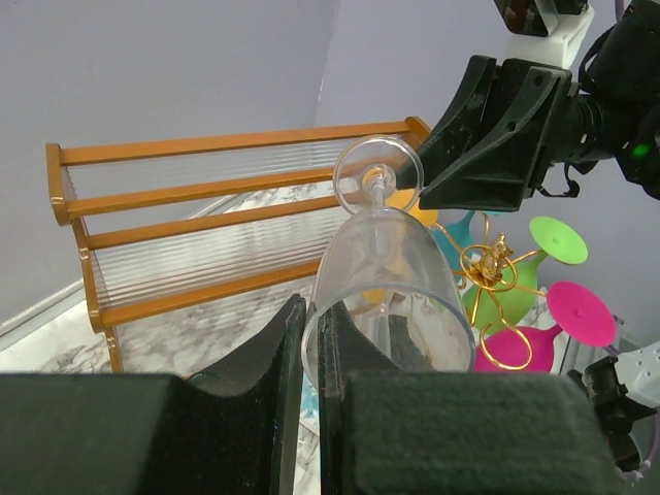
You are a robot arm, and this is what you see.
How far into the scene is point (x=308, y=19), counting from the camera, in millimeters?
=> 793
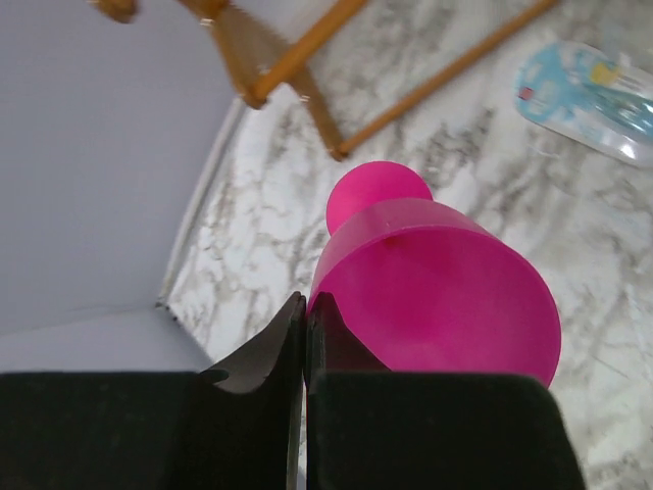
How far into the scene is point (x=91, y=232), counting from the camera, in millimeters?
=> 603
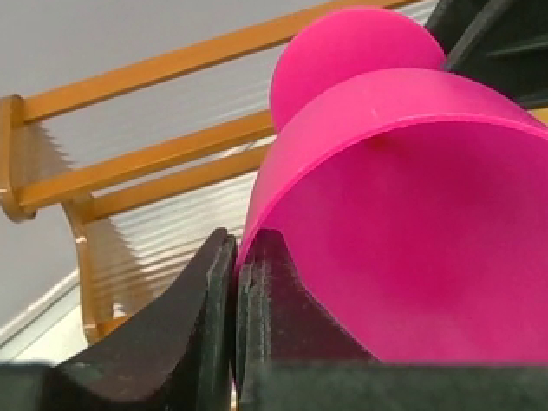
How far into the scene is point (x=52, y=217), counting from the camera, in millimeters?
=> 718
